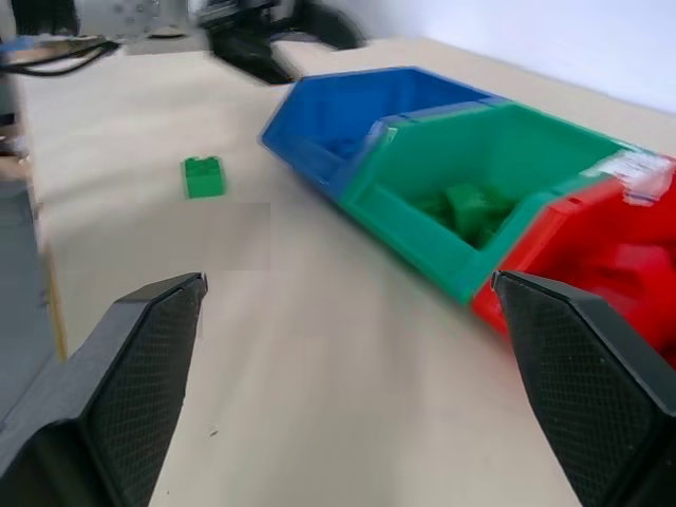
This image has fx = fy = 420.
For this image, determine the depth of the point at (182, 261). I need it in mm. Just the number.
279
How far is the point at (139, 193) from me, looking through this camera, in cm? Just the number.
34.3
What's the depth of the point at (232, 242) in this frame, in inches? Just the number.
11.7
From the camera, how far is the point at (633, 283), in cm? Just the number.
20.4
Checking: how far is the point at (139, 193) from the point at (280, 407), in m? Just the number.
0.231
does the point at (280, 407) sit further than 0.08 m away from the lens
Yes
